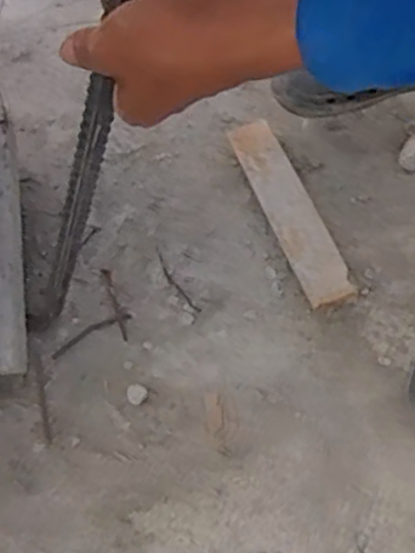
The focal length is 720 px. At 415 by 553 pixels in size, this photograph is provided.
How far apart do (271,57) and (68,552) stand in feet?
1.869

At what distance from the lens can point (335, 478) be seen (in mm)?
744

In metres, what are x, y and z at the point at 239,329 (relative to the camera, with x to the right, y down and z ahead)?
(0.036, 0.059, 0.817)

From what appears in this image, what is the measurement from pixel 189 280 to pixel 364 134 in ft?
1.010

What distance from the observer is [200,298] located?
837 millimetres

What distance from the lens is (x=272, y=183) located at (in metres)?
0.866

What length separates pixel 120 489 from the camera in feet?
2.433

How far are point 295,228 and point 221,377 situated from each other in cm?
19.3

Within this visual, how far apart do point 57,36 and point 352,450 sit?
2.202 ft

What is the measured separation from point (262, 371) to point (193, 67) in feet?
1.714

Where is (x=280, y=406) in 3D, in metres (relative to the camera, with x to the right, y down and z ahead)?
(0.078, 0.138, 0.779)

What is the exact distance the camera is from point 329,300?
80.2 cm

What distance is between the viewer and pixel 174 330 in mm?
821

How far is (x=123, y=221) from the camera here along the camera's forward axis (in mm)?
890

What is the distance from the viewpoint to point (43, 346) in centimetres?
80.8

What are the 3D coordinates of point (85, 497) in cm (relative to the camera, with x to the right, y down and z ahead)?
(-12.3, 22.2, 73.8)

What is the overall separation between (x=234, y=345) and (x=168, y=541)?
21.5 cm

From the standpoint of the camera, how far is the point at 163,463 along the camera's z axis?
2.465 feet
